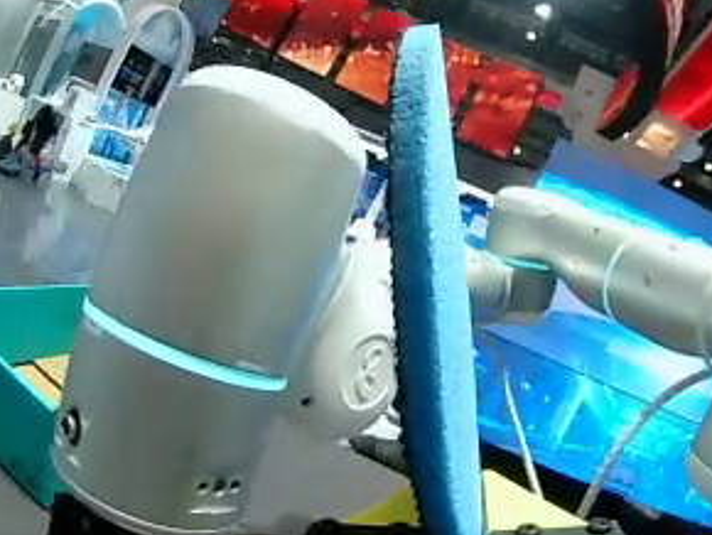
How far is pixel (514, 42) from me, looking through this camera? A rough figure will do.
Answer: 21 ft.
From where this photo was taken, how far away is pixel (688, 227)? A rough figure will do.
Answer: 6 ft.
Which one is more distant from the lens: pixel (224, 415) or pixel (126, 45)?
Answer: Pixel (126, 45).
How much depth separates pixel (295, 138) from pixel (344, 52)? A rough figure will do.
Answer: 21 ft.
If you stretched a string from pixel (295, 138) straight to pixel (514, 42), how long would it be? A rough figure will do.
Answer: 24 ft.
